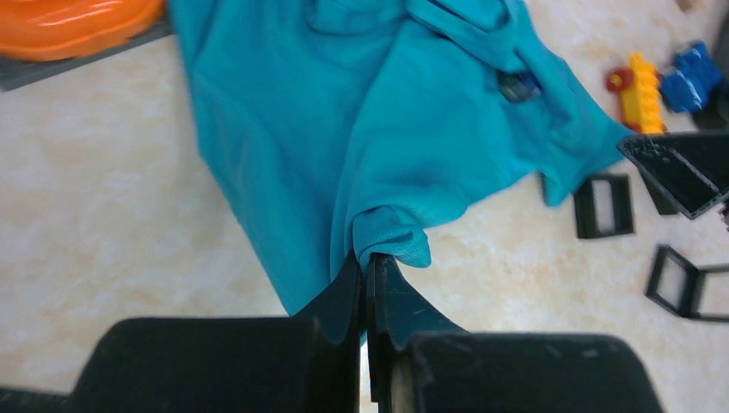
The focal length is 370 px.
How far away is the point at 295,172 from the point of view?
0.26m

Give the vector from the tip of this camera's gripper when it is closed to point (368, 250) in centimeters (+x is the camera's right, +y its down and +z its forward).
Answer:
(-0.1, -0.2, -0.6)

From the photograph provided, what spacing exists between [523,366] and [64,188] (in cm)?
29.8

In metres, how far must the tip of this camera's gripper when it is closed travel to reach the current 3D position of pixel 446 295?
0.21

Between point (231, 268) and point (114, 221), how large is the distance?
83mm

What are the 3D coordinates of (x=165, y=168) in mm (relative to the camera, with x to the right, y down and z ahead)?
(-145, -27, 261)

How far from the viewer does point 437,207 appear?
28.9 centimetres

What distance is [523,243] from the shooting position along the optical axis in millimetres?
378

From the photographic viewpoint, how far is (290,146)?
0.864 ft

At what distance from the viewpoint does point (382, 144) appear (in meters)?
0.27

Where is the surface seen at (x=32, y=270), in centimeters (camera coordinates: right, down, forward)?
(-21.2, 4.0, 23.0)

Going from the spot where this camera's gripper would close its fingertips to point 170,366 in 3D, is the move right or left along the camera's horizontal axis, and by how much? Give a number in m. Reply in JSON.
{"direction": "left", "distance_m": 0.017}

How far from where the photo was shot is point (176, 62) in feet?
0.88

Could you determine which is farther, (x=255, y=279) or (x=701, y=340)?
(x=701, y=340)

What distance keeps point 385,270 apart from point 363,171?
0.489ft

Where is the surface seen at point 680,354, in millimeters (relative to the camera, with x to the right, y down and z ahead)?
(389, 186, 461)

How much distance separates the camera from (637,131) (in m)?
0.42

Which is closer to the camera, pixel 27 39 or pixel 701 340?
pixel 27 39

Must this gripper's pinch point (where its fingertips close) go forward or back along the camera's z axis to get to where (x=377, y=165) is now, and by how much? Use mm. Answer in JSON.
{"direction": "forward", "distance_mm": 117}

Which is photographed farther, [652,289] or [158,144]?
[652,289]

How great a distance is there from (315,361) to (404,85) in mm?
286

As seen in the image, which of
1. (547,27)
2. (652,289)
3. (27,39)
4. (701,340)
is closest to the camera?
(27,39)

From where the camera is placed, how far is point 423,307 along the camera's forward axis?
0.285ft

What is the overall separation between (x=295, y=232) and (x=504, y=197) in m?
0.23

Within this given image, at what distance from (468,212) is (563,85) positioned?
0.15 m

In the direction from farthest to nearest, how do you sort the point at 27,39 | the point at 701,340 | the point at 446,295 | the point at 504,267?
the point at 701,340, the point at 504,267, the point at 446,295, the point at 27,39

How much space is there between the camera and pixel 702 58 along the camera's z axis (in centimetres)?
46.1
